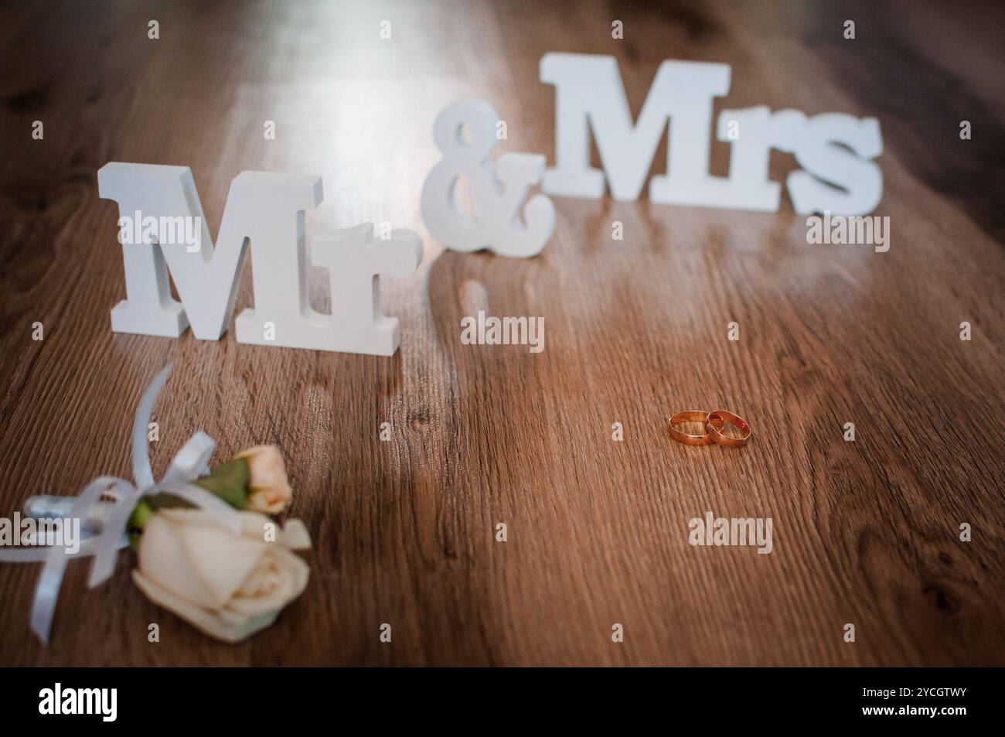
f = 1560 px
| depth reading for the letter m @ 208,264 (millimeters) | 747 |
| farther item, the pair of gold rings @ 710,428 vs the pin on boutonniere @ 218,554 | pair of gold rings |
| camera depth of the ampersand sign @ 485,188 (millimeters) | 853 |
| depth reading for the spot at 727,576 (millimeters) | 621 |
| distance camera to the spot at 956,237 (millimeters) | 894 |
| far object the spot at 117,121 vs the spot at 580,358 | spot at 117,121 |
